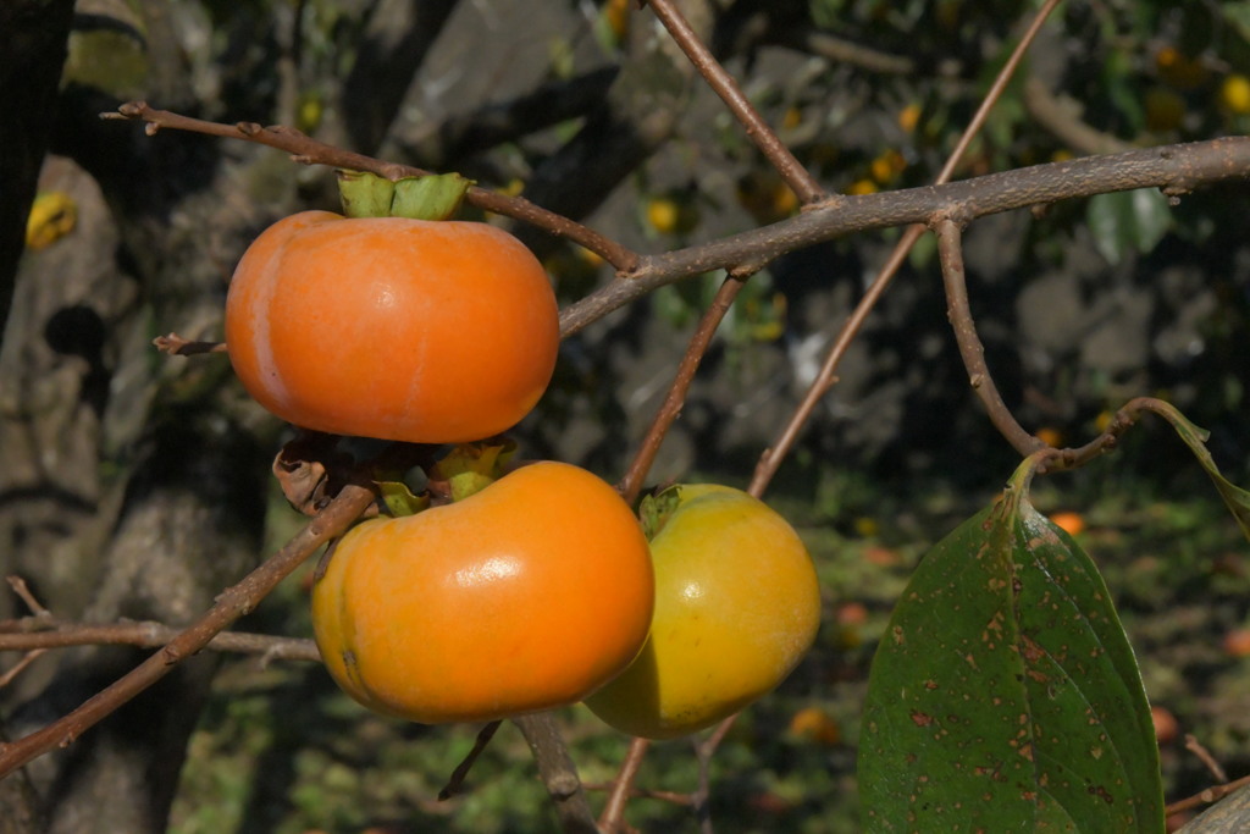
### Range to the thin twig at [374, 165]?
44.2 cm

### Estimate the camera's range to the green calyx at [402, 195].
44.0 cm

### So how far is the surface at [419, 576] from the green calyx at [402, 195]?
8.8 cm

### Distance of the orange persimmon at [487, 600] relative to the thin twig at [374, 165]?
10.4 cm

